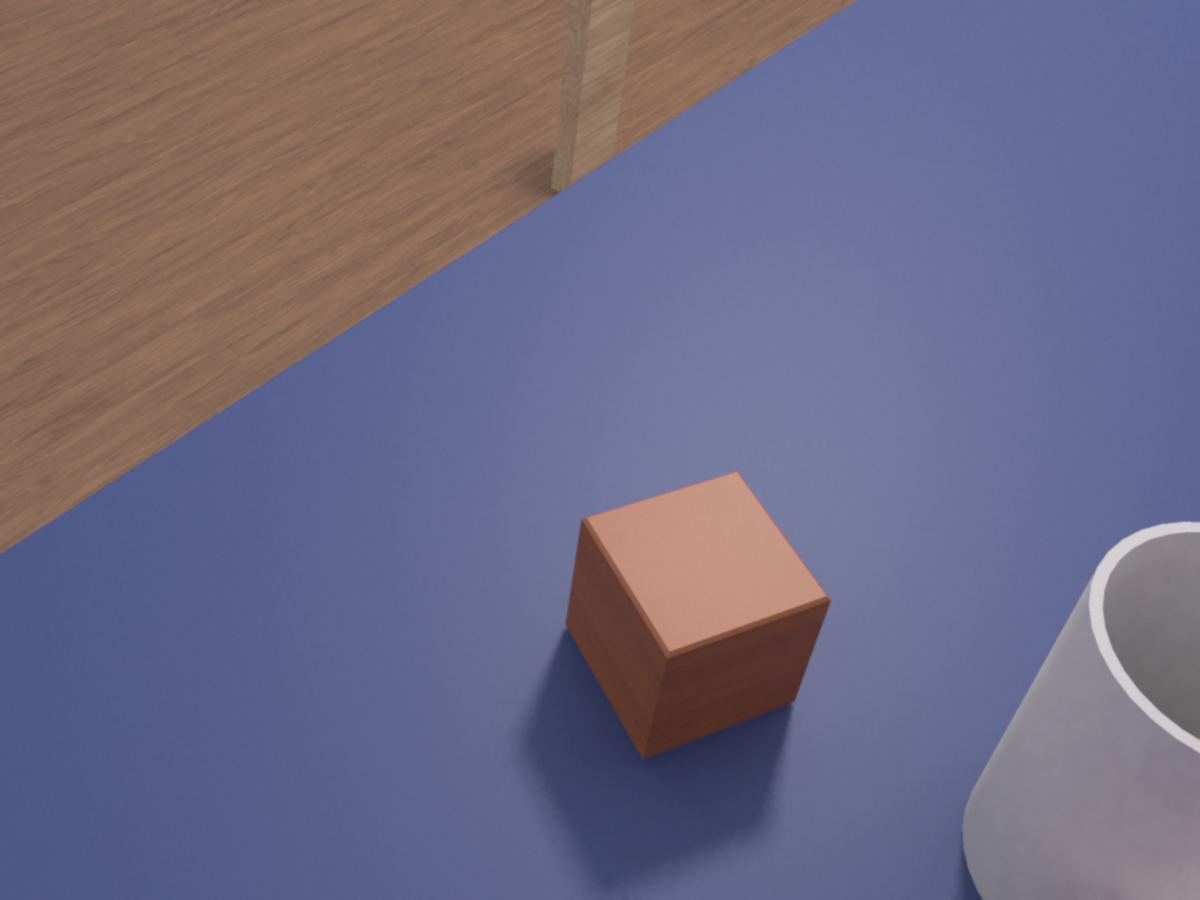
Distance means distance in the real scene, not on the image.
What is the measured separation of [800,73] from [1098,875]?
408 millimetres

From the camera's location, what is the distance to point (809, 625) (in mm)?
382

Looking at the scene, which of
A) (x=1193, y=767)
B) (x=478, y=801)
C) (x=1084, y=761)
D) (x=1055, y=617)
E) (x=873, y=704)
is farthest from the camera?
(x=1055, y=617)

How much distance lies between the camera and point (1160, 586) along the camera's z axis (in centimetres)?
35.5

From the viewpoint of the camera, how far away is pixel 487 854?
370 mm

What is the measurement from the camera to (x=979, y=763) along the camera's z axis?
1.329ft

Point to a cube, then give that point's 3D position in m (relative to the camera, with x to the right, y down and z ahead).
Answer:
(692,611), at (0.023, 0.041, 0.369)

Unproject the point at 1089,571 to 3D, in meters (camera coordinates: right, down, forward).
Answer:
(0.154, 0.038, 0.459)

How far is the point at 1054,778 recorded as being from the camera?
0.336 meters

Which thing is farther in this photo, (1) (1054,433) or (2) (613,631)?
(1) (1054,433)

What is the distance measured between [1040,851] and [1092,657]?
6.0cm

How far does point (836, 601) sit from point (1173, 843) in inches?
5.50

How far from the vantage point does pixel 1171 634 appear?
14.48 inches

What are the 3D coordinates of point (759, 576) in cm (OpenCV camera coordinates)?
(4.1, 3.3, 38.0)

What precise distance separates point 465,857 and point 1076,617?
0.161 m

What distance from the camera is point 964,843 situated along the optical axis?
38.6 centimetres

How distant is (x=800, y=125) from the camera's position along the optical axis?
61.7cm

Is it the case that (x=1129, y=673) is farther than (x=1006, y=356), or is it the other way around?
(x=1006, y=356)
